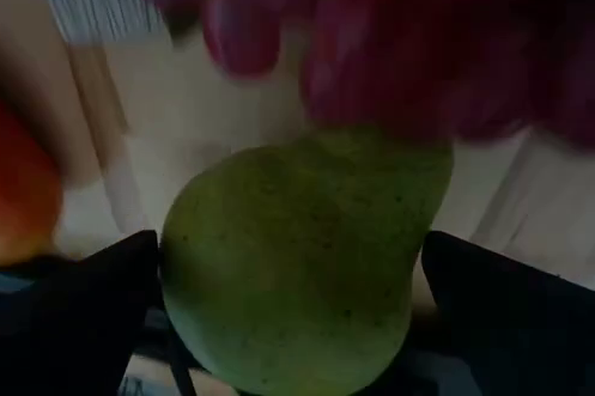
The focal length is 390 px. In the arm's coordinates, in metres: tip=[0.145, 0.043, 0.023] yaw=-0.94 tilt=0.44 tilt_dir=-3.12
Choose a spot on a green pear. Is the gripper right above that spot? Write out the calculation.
Green pear: pixel (296, 266)
Spot straight below the gripper: (298, 252)
Error right in the image ≈ 0.002 m
Error up in the image ≈ 0.017 m (measured parallel to the ground, though from here the point appears below the landing spot)
Image right, in the arm's axes = (cos(yaw), sin(yaw)) = (cos(-0.94), sin(-0.94)) = (0.590, -0.808)
Image up, in the arm's axes = (-sin(yaw), cos(yaw)) = (0.808, 0.590)
Move = error right × image right + error up × image up = 0.002 × (0.590, -0.808) + 0.017 × (0.808, 0.590) = (0.015, 0.008) m
Goal = tip + move = (0.145, 0.043) + (0.015, 0.008) = (0.160, 0.051) m
Length of the move = √(0.015² + 0.008²) = 0.017 m
Lined up (within 0.02 m)? 0.017 < 0.02, so yes
